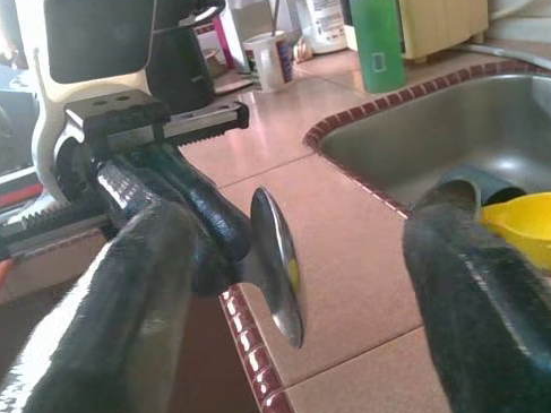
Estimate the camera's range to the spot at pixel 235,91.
900 mm.
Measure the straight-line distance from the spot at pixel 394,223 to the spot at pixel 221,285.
255 mm.
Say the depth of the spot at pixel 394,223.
360 mm.
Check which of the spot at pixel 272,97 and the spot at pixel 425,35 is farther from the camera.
The spot at pixel 272,97.
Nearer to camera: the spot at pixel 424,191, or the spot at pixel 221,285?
The spot at pixel 221,285.
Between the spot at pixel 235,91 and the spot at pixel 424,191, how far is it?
434 mm.
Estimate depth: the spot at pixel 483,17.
708 mm.
